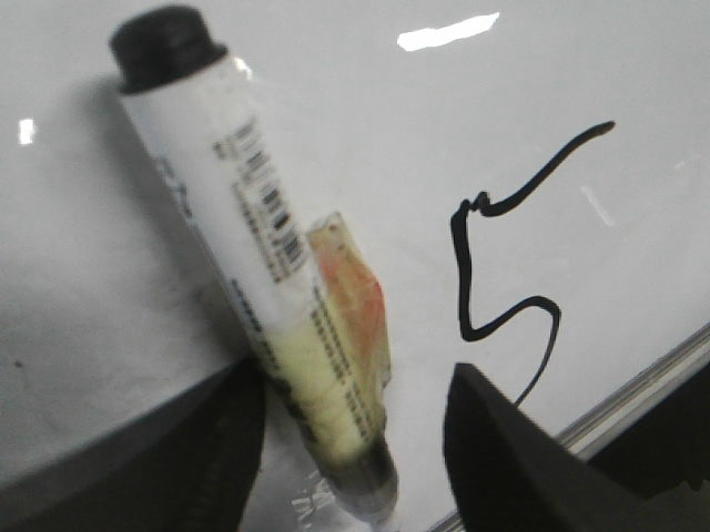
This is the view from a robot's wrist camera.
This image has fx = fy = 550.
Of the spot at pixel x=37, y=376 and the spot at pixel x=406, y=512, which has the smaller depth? The spot at pixel x=37, y=376.
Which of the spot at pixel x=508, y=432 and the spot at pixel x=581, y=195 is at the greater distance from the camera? The spot at pixel x=581, y=195.
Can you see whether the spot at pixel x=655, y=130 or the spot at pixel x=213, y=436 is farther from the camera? The spot at pixel x=655, y=130.
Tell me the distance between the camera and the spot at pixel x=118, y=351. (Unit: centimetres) 9.8cm.
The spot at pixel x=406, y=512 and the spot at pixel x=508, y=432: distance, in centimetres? 9.5cm.
